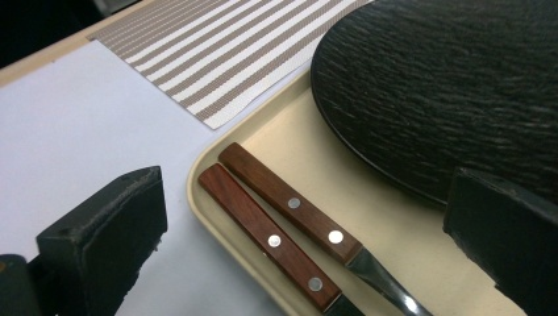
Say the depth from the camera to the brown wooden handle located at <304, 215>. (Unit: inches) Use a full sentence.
The distance between the lens and the brown wooden handle located at <304, 215> is 5.5 inches.
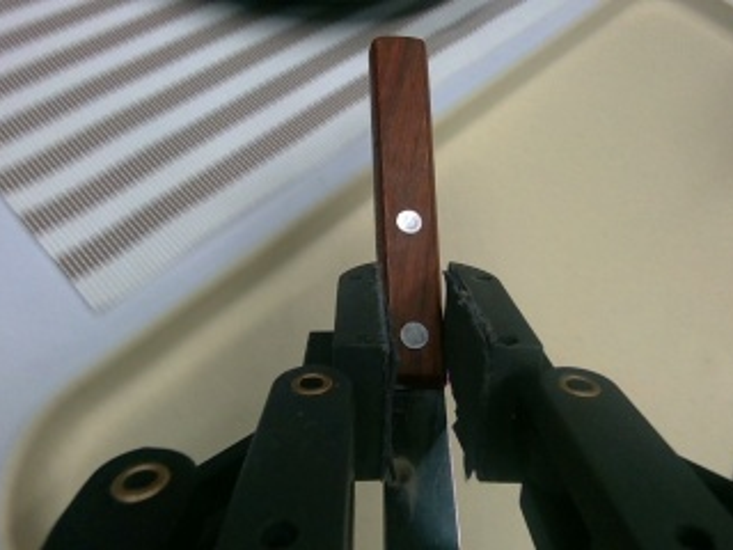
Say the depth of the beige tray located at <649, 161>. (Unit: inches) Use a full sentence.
The distance between the lens and the beige tray located at <649, 161> is 8.6 inches.
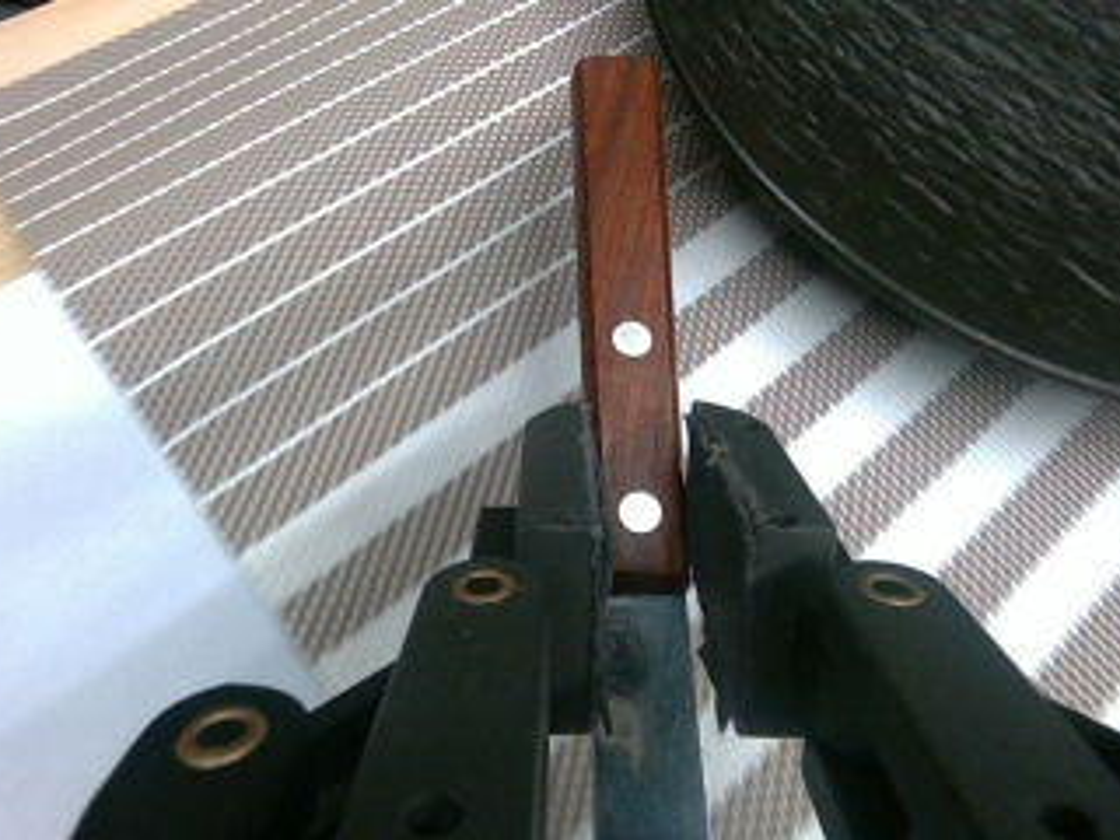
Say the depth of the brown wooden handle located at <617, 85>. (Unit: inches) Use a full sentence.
The distance between the lens and the brown wooden handle located at <617, 85> is 4.3 inches.
